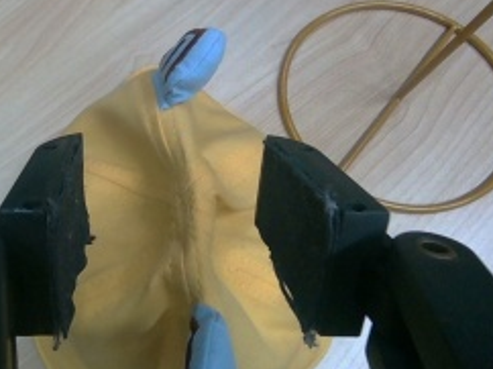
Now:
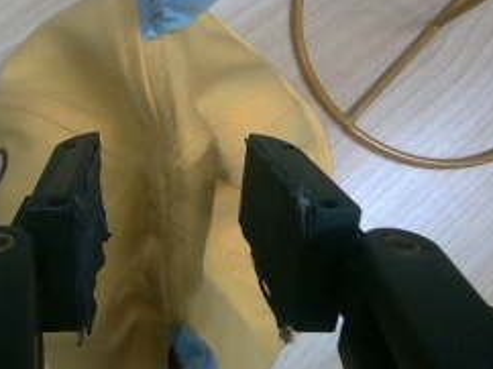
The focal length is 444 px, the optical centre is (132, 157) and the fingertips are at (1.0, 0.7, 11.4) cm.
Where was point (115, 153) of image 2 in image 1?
[143, 194]
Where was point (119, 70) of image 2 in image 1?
[144, 132]
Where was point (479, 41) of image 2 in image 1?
[437, 108]
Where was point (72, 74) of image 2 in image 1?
[109, 141]
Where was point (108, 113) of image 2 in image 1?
[138, 166]
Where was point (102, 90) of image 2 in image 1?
[133, 147]
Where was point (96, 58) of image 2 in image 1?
[127, 126]
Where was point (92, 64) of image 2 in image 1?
[124, 132]
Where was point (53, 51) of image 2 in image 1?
[96, 124]
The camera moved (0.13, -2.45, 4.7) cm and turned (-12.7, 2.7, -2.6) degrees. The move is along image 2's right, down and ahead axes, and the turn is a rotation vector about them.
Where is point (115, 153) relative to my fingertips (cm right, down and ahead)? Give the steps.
Match in image 1: (143, 194)
Lens distortion: small
Corrected for the turn = (143, 194) rotated by (12.7, -2.7, 2.6) degrees = (123, 95)
Parallax in y = 95 - 153 = -58 px
Pixels from centre = 95 - 157 = -62 px
Depth = (focal length * move down - pixels from centre * move ahead) / parallax = (444 * (-2.45) - (-62) * 4.7) / (-58) = (-1087.8 - (-291.4)) / (-58) = -796.4 / (-58) = 13.7 cm
Right of the camera = (x - centre x) * depth / focal length = (115 - 132) * 13.7 / 444 = -0.5 cm
Down from the camera = (y - centre y) * depth / focal length = (153 - 157) * 13.7 / 444 = -0.1 cm
From the fingertips = (right, down, depth) - fingertips = (-0.5, -0.1, 13.7) - (1.0, 0.7, 11.4) = (-1.5, -0.8, 2.3) cm
Between the fingers? no
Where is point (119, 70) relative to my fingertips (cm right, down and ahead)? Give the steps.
Match in image 1: (144, 132)
Lens distortion: small
Corrected for the turn = (144, 132) rotated by (12.7, -2.7, 2.6) degrees = (127, 30)
Parallax in y = 30 - 70 = -40 px
Pixels from centre = 30 - 157 = -127 px
Depth = (focal length * move down - pixels from centre * move ahead) / parallax = (444 * (-2.45) - (-127) * 4.7) / (-40) = (-1087.8 - (-596.9)) / (-40) = -490.9 / (-40) = 12.3 cm
Right of the camera = (x - centre x) * depth / focal length = (119 - 132) * 12.3 / 444 = -0.4 cm
Down from the camera = (y - centre y) * depth / focal length = (70 - 157) * 12.3 / 444 = -2.4 cm
From the fingertips = (right, down, depth) - fingertips = (-0.4, -2.4, 12.3) - (1.0, 0.7, 11.4) = (-1.4, -3.1, 0.9) cm
Between the fingers? no
